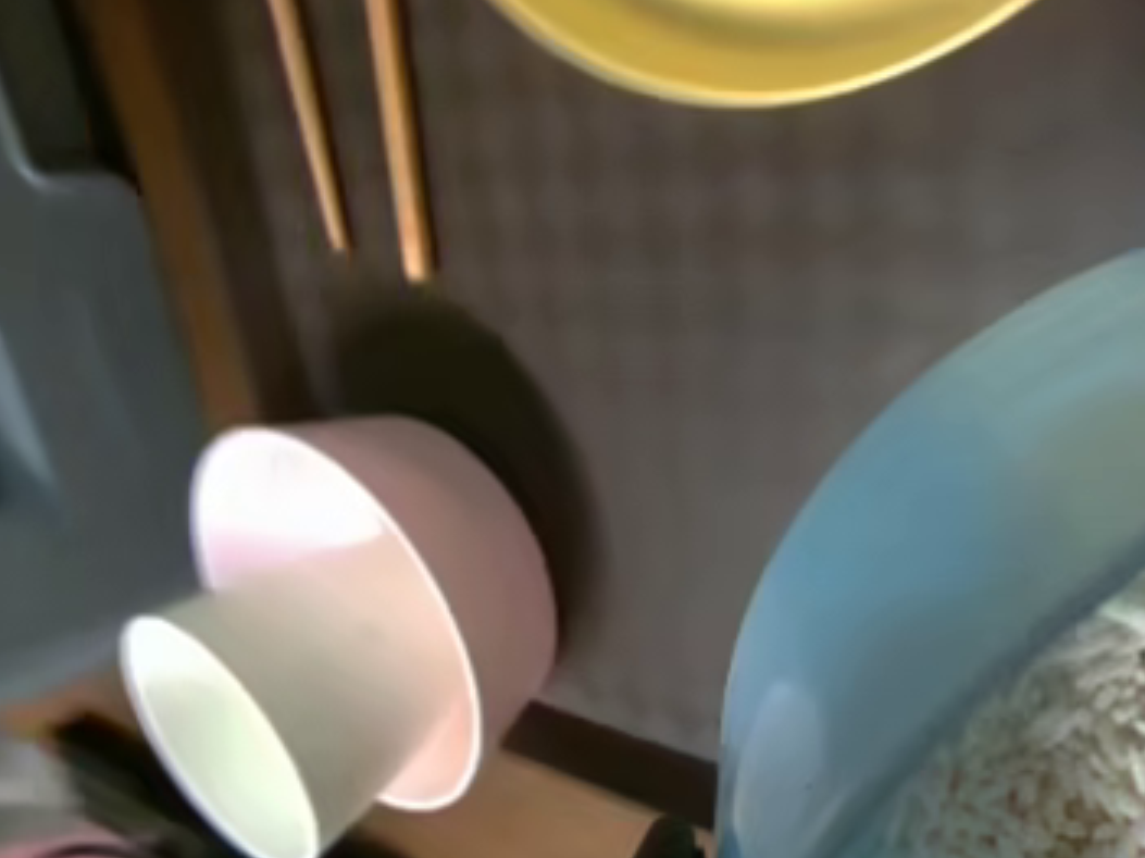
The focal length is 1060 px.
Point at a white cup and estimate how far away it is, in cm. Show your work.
Location: (295, 673)
Edges: (260, 576), (351, 821)
Apparent span = sqrt((351 - 260)**2 + (821 - 576)**2) = 261 px
Real span ~ 6.8 cm
Distance = focal length * real span / apparent span = 1060 * 6.8 / 261 = 27.6 cm
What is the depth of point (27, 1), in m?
0.324
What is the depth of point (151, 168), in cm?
34.4
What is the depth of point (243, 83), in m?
0.299
